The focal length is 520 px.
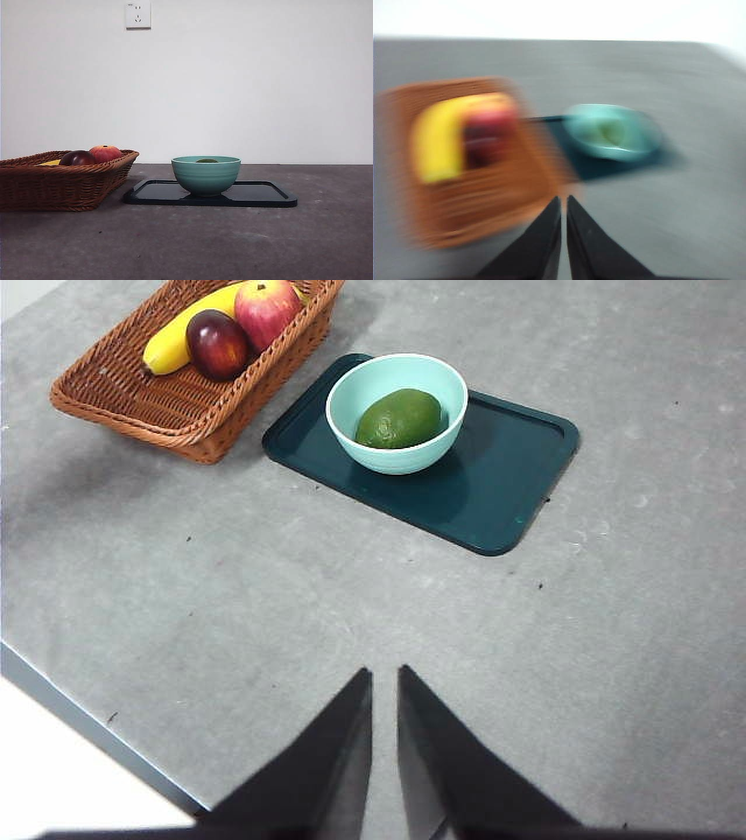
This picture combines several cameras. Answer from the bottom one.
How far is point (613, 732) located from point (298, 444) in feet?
1.184

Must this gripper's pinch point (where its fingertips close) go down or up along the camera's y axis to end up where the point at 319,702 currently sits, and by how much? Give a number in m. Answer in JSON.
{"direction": "down", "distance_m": 0.072}

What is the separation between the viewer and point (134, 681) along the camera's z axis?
393mm

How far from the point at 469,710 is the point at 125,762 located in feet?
0.779

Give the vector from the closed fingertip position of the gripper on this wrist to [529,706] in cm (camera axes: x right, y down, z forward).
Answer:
(9.8, 7.0, 23.0)

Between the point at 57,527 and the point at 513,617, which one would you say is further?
the point at 57,527

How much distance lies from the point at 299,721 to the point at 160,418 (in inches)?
13.94

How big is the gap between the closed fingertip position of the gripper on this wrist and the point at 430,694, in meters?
0.019

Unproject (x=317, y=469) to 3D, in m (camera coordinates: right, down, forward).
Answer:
(-0.060, -0.082, 0.485)

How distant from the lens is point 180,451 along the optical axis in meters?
0.499

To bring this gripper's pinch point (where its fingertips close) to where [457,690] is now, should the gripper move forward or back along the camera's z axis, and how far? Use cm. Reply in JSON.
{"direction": "forward", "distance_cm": 24.2}

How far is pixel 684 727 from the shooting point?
33.6 centimetres

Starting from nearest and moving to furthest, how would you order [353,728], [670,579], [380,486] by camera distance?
[353,728] < [670,579] < [380,486]

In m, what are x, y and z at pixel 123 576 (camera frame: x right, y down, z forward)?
(-0.220, 0.015, 0.448)

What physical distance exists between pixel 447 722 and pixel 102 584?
16.92 inches

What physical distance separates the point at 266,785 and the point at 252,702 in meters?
0.317

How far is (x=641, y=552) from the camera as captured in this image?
0.409m

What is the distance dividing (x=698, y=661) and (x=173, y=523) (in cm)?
42.9

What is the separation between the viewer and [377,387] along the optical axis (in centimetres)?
48.3

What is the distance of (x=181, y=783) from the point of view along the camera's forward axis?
0.350 m

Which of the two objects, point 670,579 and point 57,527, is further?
point 57,527

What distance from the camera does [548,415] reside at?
0.487m

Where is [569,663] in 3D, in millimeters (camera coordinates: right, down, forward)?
(130, 73, 367)

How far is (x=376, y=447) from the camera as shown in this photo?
1.447 feet

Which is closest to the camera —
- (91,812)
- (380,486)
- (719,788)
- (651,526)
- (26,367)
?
(719,788)

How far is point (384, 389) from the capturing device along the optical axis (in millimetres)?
486

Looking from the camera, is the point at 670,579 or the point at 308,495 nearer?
the point at 670,579
